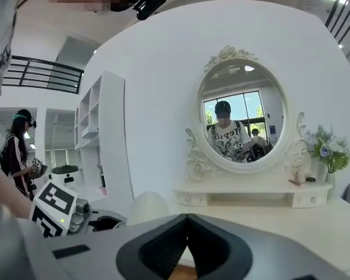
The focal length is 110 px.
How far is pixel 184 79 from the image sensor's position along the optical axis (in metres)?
0.702

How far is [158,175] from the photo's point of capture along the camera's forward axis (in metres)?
0.795

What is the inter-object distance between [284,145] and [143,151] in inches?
36.04

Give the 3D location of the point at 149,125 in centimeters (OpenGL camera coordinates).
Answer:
(-19.5, 10.9, -86.0)

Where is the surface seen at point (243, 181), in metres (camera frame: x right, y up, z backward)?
(0.337, -0.196, -0.459)

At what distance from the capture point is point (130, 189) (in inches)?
38.92

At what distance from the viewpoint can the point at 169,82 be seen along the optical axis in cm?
76.9

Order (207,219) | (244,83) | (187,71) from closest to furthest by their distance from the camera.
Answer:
(207,219), (244,83), (187,71)

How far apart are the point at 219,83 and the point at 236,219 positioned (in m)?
0.679

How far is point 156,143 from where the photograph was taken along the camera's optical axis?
81.2cm

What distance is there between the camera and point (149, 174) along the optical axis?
2.790 ft

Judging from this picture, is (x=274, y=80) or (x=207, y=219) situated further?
(x=274, y=80)

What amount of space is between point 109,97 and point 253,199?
132.7cm

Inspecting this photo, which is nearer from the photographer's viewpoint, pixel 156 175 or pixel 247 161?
pixel 247 161

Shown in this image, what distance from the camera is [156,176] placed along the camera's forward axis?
805 mm

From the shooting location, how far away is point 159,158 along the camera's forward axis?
2.595ft

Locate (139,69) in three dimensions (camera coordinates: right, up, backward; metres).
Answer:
(-0.346, 0.672, -0.991)

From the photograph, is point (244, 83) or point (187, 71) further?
point (187, 71)

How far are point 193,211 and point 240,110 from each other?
56.3 centimetres

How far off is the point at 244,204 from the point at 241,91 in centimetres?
58.4

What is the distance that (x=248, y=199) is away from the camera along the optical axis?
42.7cm

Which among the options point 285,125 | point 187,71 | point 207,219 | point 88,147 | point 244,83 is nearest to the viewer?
point 207,219

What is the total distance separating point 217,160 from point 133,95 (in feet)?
3.034
